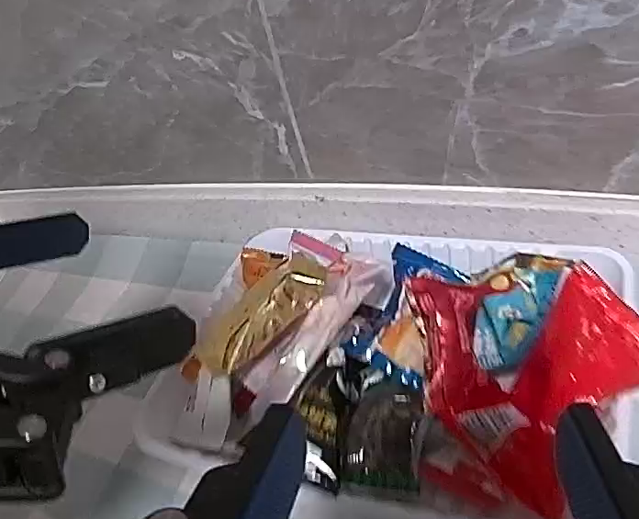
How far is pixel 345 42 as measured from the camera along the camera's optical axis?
339 millimetres

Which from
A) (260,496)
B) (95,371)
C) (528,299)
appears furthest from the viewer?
(528,299)

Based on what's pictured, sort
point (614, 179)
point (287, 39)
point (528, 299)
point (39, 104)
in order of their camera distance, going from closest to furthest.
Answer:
point (528, 299)
point (614, 179)
point (287, 39)
point (39, 104)

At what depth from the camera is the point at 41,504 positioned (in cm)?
33.5

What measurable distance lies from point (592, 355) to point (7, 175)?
25.51 inches

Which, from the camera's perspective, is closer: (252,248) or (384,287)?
(384,287)

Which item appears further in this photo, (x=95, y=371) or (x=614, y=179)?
(x=614, y=179)

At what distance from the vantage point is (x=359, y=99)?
36.5 centimetres

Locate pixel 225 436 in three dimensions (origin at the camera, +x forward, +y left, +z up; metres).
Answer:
(0.308, 0.056, -0.100)

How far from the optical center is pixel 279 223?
451 mm

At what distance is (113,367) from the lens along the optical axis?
0.149 meters

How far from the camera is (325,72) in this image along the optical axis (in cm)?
36.0

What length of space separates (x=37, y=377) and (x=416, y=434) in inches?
8.52

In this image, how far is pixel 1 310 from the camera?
532 millimetres

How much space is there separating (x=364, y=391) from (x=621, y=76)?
9.23 inches

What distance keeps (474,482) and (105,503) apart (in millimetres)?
234

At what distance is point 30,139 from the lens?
1.771 feet

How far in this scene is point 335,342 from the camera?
12.64 inches

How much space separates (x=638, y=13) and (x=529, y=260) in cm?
15.9

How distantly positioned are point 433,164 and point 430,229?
0.152 ft

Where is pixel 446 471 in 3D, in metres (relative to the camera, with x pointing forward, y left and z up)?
(0.272, -0.063, -0.111)

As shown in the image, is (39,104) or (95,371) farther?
(39,104)

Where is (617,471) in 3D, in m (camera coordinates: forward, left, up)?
(0.084, -0.051, -0.038)
